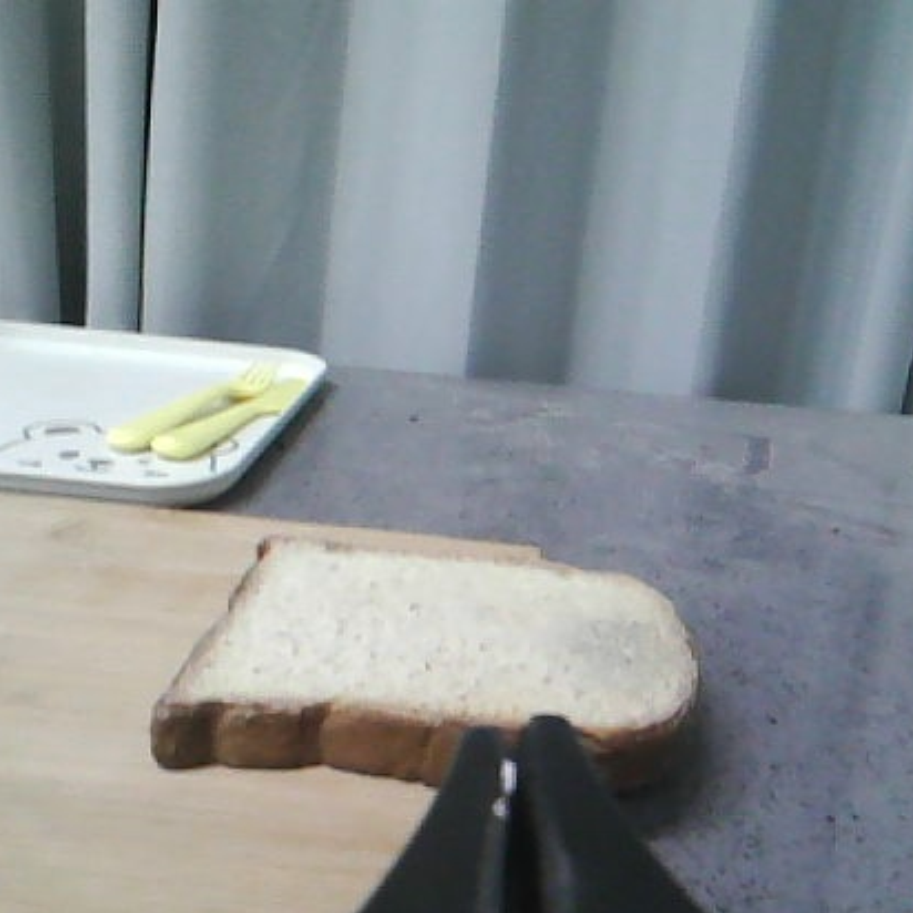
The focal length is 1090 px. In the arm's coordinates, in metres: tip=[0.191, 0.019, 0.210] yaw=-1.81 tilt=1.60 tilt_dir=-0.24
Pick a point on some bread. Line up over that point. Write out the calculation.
Bread: at (351, 659)
Spot straight below the gripper: below the picture
Offset right in the picture ≈ -0.043 m
Offset up in the picture ≈ 0.168 m
Picture right, in the arm's axes = (cos(yaw), sin(yaw)) = (cos(-1.81), sin(-1.81)) = (-0.237, -0.972)
Picture up, in the arm's axes = (-sin(yaw), cos(yaw)) = (0.972, -0.237)
Move = offset right × picture right + offset up × picture up = -0.043 × (-0.237, -0.972) + 0.168 × (0.972, -0.237) = (0.173, 0.002) m
Target = tip + move = (0.191, 0.019) + (0.173, 0.002) = (0.364, 0.021) m
Distance to move = √(0.173² + 0.002²) = 0.173 m
Lined up to begin with (within 0.02 m)? 0.173 ≥ 0.02, so no
